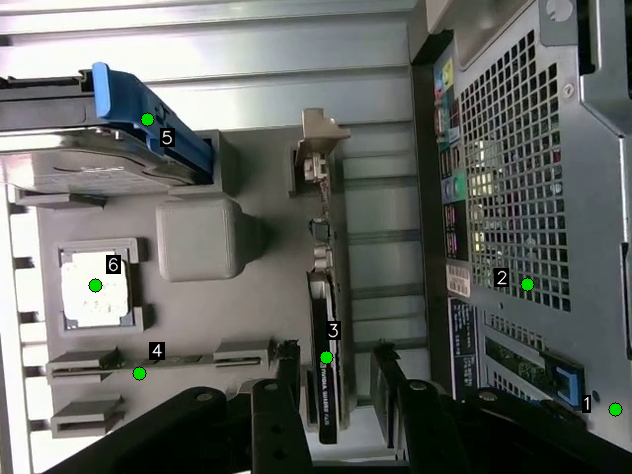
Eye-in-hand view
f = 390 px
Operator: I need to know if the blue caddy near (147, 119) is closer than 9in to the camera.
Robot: Yes
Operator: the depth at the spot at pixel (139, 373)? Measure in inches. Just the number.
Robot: 10.8
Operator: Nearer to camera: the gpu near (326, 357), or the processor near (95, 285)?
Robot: gpu
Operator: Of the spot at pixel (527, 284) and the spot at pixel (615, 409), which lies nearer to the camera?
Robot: spot at pixel (615, 409)
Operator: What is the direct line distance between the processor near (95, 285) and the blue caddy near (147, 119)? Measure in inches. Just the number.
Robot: 6.7
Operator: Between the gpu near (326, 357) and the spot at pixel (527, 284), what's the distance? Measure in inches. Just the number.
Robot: 4.0
